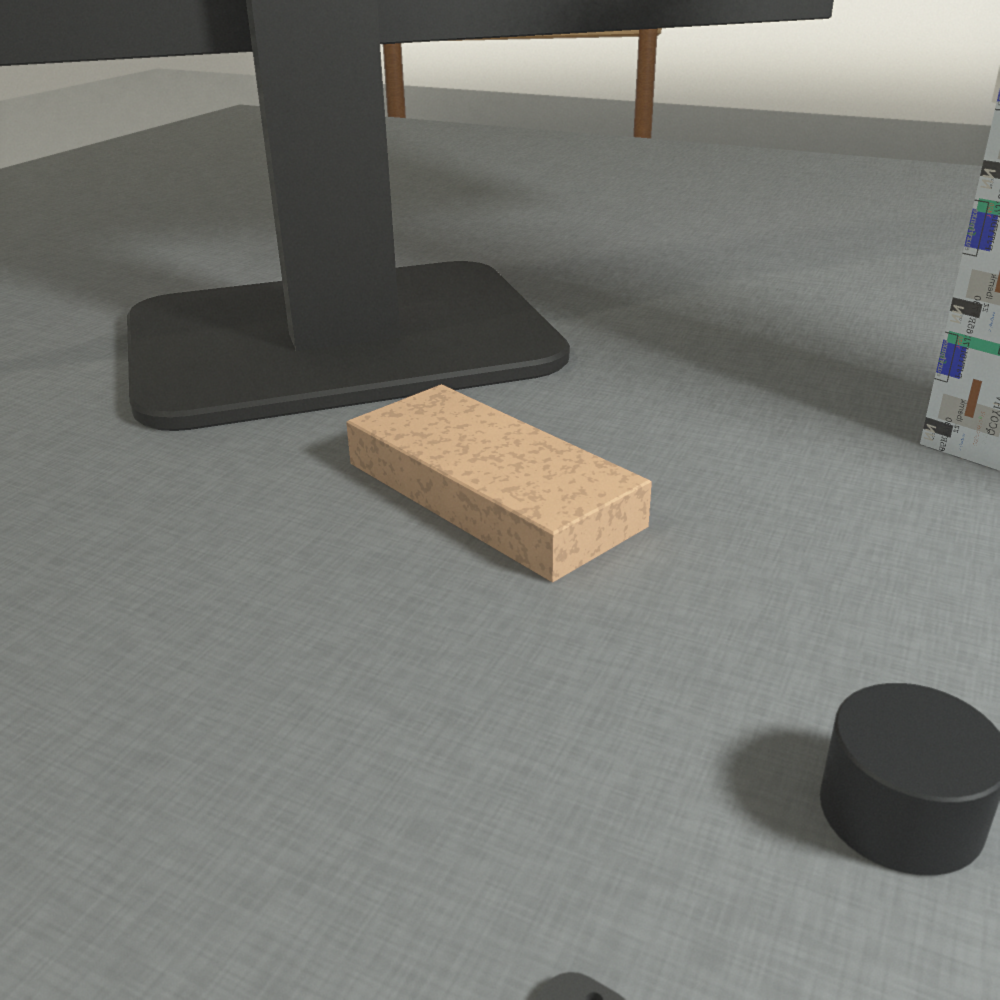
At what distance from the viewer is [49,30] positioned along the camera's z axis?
44.3 cm

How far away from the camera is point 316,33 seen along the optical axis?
452 millimetres

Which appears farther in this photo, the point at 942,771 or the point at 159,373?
the point at 159,373

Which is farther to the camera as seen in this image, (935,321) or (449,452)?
(935,321)

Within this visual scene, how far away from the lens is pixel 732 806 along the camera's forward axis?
10.74 inches

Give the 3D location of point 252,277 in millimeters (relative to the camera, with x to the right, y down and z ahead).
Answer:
(-159, -143, 653)

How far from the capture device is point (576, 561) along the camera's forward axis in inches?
14.40

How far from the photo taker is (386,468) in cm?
41.6

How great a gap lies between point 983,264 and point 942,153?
3.792 m

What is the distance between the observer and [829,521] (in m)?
0.394

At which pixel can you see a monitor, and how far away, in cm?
(332, 202), 49.0 cm

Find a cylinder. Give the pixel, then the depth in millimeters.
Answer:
(912, 778), 244 millimeters

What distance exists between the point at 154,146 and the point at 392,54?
24.22 inches

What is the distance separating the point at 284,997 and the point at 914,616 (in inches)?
9.11

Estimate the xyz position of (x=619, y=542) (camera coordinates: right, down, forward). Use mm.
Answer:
(45, 16, 381)

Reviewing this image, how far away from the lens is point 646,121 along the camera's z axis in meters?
1.561

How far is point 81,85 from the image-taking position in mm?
5321

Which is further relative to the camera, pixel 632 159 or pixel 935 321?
pixel 632 159

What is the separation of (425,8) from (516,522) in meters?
0.275
